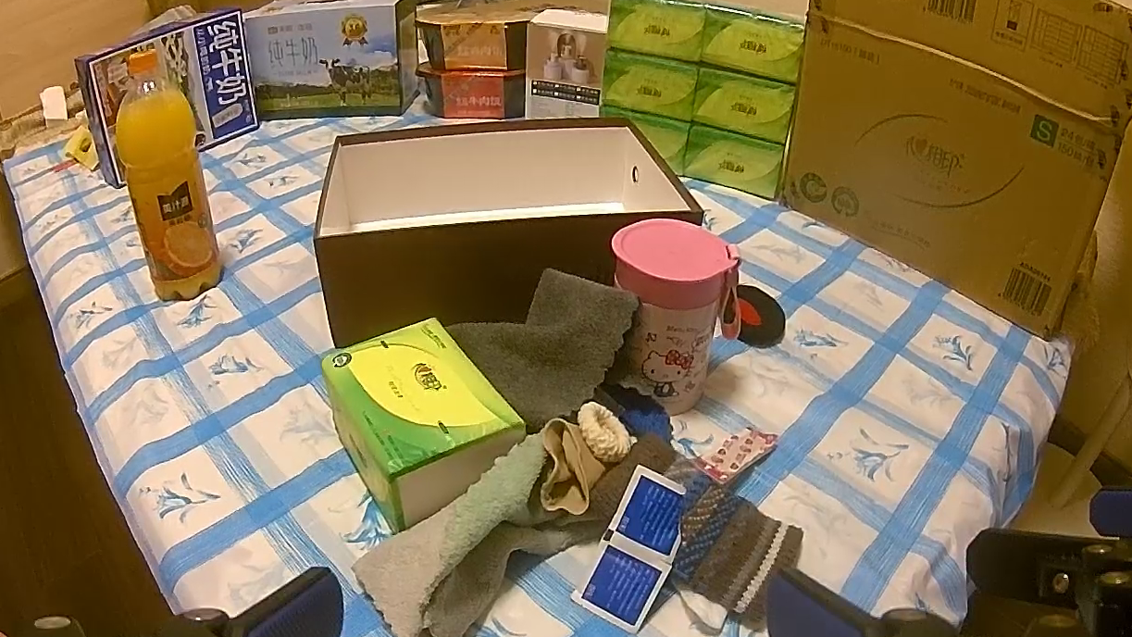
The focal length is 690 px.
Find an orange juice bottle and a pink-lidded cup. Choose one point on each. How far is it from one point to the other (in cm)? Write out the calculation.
Orange juice bottle: at (155, 119), depth ≈ 56.2 cm
Pink-lidded cup: at (674, 266), depth ≈ 49.4 cm
Gap in the image plane ≈ 51.8 cm
Depth gap = 56.2 - 49.4 = 6.8 cm
Total distance = √(gap in the image plane² + depth gap²) = √(51.8² + 6.8²) = 52.2 cm
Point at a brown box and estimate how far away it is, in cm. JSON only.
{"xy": [962, 111], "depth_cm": 61.0}
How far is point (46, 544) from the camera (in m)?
1.01
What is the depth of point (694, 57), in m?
0.81
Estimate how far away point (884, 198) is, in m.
0.75
